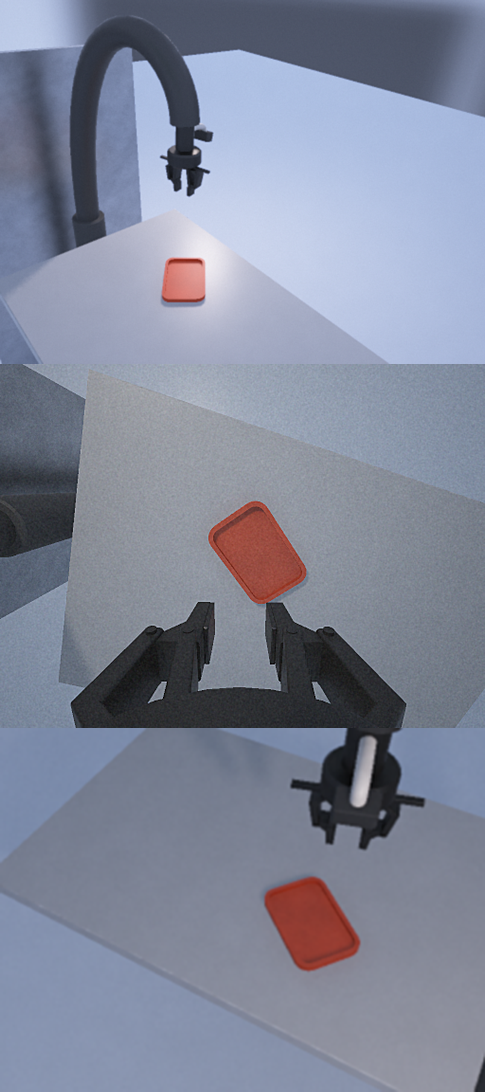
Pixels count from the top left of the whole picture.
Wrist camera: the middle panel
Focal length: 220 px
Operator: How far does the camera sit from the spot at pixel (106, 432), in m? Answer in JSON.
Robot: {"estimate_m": 0.299}
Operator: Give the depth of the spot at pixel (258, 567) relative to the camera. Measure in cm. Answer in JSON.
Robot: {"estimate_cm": 35.0}
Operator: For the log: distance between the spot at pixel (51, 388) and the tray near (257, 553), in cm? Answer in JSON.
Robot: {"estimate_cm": 58.2}
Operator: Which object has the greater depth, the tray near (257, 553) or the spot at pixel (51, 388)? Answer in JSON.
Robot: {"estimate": "spot at pixel (51, 388)"}
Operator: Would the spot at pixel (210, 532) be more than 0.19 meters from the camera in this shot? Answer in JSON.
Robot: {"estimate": true}
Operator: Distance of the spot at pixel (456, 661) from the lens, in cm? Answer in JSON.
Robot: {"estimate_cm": 40.8}
